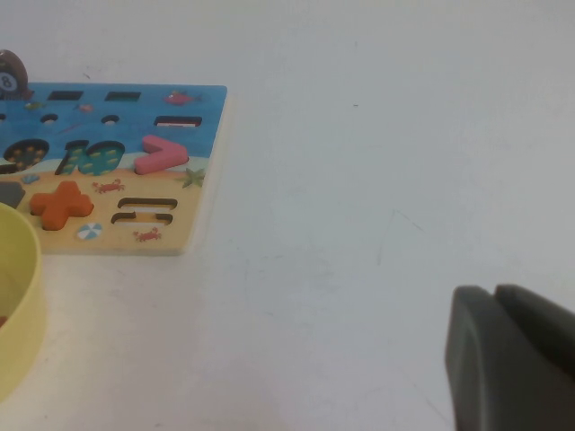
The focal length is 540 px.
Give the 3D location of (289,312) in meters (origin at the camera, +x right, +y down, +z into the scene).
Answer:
(0.005, 0.045, 0.269)

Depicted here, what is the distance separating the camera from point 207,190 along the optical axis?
341 millimetres

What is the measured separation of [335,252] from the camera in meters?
0.298

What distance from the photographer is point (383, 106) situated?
41.0 centimetres

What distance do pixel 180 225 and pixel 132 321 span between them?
67mm

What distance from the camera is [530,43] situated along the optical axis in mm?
480

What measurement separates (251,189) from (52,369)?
0.152m

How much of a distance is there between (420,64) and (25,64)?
0.339m

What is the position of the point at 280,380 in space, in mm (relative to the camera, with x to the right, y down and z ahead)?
(0, 71, 242)

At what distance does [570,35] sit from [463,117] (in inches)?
7.31

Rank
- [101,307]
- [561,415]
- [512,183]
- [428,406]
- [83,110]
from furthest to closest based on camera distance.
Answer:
[83,110]
[512,183]
[101,307]
[428,406]
[561,415]

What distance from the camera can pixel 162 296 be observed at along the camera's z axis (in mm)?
278

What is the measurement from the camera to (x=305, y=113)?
0.405 meters

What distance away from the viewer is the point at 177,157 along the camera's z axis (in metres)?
0.358

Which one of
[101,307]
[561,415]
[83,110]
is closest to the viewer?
[561,415]

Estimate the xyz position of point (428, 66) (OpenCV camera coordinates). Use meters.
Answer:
(0.123, -0.129, 0.453)

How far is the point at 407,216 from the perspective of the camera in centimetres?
31.9

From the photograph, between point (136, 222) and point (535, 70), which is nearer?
point (136, 222)

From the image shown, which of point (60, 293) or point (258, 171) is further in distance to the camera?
point (258, 171)

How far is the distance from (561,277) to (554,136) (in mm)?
135

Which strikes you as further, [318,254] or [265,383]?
[318,254]

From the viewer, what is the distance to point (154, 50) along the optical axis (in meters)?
0.488

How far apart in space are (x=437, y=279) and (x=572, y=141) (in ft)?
0.552
